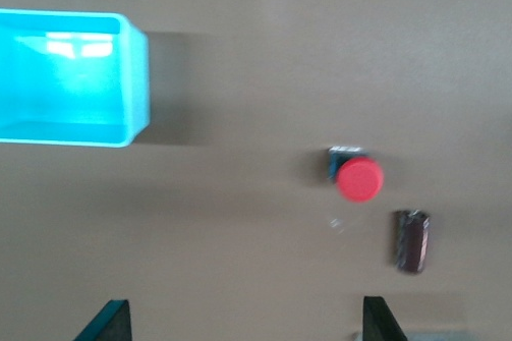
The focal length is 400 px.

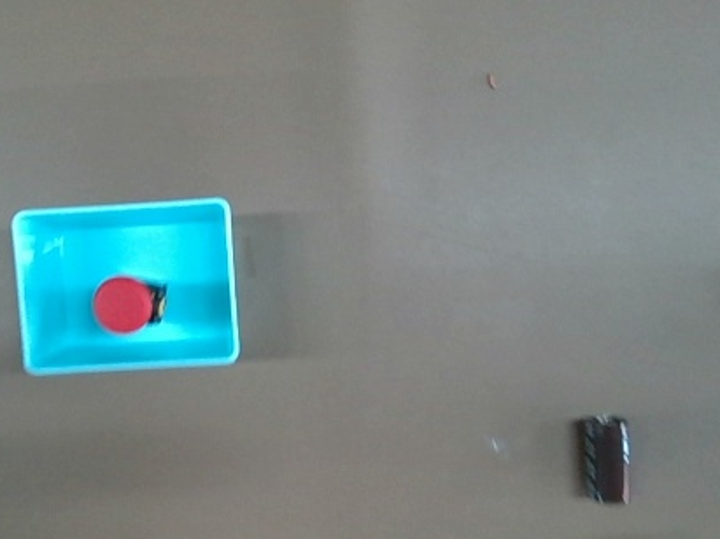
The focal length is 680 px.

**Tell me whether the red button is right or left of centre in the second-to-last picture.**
right

